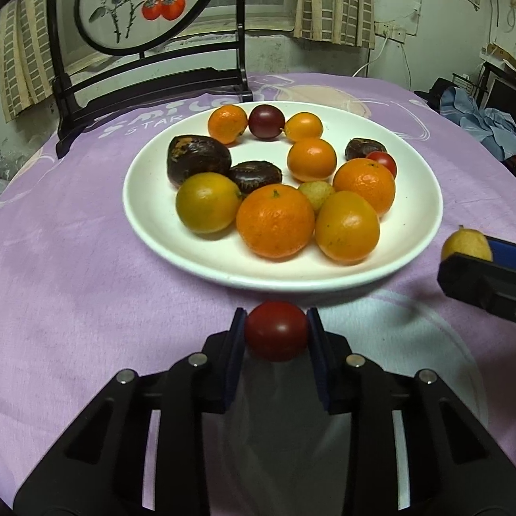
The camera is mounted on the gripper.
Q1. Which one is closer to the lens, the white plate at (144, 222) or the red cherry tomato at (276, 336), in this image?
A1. The red cherry tomato

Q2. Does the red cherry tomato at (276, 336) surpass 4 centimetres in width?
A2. Nope

